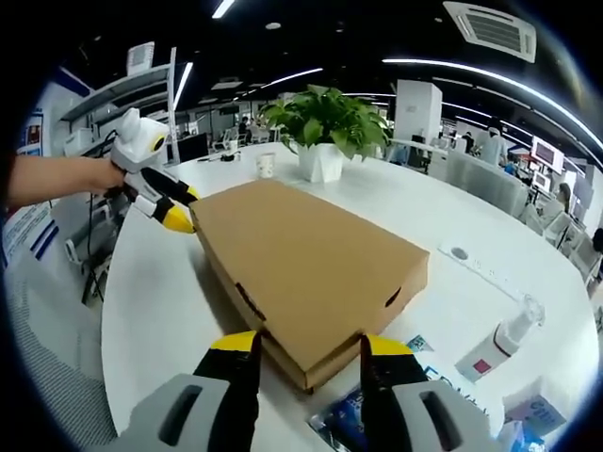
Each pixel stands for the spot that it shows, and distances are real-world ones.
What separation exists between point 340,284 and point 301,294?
0.091ft

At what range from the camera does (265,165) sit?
0.622m

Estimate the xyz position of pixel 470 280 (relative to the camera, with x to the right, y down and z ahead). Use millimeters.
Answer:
(270, 63, 254)

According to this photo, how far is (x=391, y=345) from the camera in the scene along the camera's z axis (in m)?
0.090

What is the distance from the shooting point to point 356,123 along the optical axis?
47.1 centimetres

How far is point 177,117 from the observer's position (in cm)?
431.0

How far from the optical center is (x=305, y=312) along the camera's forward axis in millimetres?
113

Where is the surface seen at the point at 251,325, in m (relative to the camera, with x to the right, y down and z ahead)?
(-0.044, 0.061, 0.133)

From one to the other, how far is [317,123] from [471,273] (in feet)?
1.524

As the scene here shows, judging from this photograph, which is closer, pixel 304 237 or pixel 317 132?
pixel 304 237

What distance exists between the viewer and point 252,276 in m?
0.137

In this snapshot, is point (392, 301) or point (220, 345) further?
point (392, 301)

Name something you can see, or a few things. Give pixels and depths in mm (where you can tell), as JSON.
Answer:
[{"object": "white strip", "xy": [480, 268], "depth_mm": 274}, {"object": "spray bottle", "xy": [499, 344]}]

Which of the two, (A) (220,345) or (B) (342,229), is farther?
(B) (342,229)

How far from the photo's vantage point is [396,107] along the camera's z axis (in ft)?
13.298

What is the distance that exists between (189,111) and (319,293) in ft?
23.494

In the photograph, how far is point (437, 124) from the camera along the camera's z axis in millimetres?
3852

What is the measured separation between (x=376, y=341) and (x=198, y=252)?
0.318 metres
